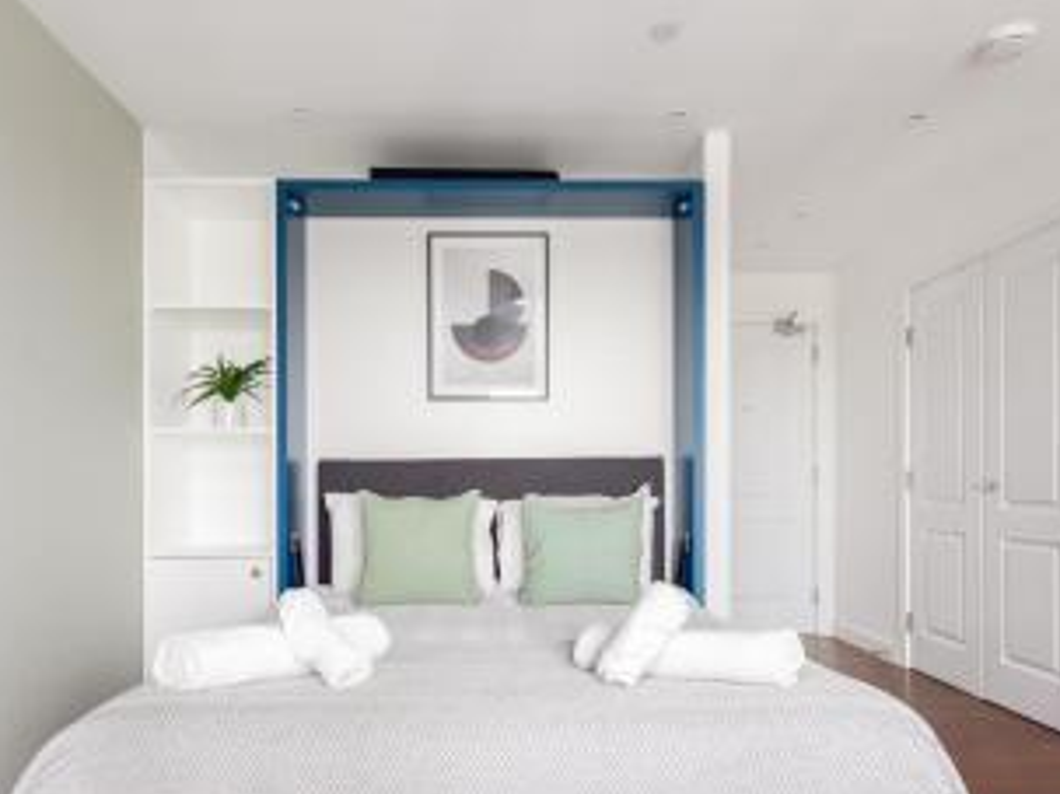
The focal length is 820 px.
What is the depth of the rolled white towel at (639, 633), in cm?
184.3
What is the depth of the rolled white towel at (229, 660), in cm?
177.7
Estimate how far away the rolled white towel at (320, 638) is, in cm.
184.6
